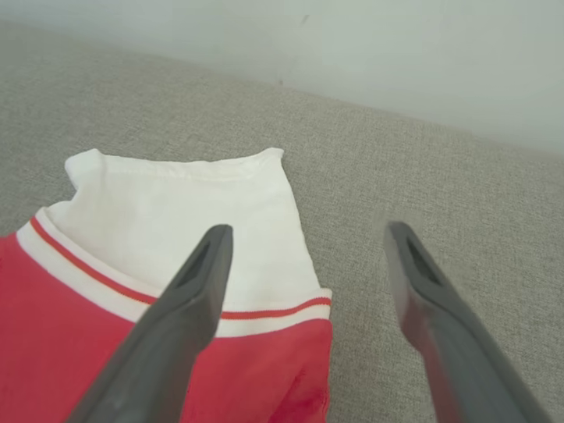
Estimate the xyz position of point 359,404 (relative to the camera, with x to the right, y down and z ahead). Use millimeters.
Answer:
(34, 86, 164)

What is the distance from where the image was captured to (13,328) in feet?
0.58

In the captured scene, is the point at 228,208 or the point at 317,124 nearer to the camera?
the point at 228,208

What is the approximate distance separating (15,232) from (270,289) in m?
0.13

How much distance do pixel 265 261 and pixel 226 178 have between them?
0.07m

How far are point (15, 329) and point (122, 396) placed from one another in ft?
0.48

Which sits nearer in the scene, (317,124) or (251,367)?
(251,367)

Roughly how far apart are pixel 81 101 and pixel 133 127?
0.06 meters

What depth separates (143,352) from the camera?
72 mm

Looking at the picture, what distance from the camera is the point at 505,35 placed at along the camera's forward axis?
0.38 metres

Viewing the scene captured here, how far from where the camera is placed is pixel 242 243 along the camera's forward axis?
207 millimetres

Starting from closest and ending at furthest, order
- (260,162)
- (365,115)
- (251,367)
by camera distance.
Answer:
(251,367), (260,162), (365,115)

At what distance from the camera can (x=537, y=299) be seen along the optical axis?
0.20 metres

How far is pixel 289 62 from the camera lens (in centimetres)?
49.2

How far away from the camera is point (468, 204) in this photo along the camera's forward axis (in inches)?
9.74

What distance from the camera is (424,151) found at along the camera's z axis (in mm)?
288

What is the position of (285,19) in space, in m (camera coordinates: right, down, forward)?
(0.005, -0.226, 0.456)

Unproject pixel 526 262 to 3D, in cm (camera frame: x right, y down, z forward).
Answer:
(14.8, 3.1, 21.6)

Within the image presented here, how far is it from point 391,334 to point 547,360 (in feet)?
0.27

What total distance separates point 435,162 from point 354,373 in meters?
0.17

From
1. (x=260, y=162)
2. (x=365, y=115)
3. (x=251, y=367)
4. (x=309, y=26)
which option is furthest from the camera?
(x=309, y=26)

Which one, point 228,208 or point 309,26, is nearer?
point 228,208

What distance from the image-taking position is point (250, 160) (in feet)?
0.84
